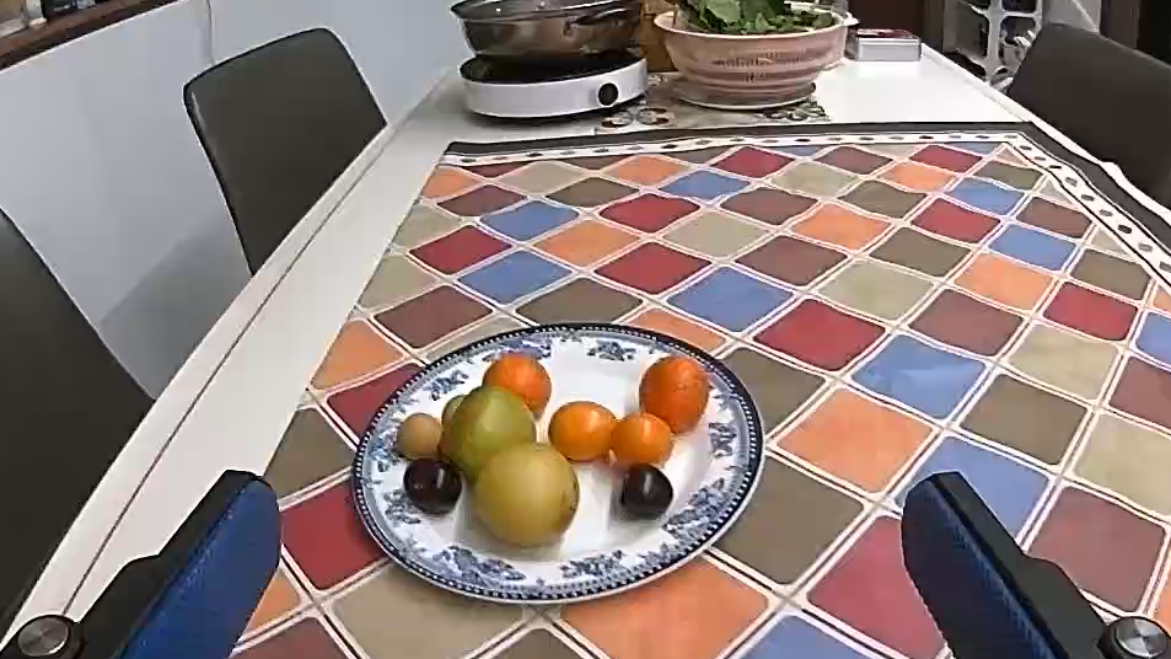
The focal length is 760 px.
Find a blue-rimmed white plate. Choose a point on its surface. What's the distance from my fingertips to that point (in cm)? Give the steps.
Where the fingertips would meet: at (590, 462), depth ~ 13.1 cm
Blue-rimmed white plate: at (610, 552), depth ~ 32.8 cm
Ahead = object depth - fingertip depth = 32.8 - 13.1 = 19.7 cm
Right of the fingertips ~ 0.9 cm
Down from the fingertips ~ 9.6 cm
Total distance = sqrt(ahead**2 + right**2 + down**2) = sqrt(19.7**2 + 0.9**2 + 9.6**2) = 21.9 cm
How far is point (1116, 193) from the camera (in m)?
0.64
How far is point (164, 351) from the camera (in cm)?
114.5
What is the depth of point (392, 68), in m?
2.09
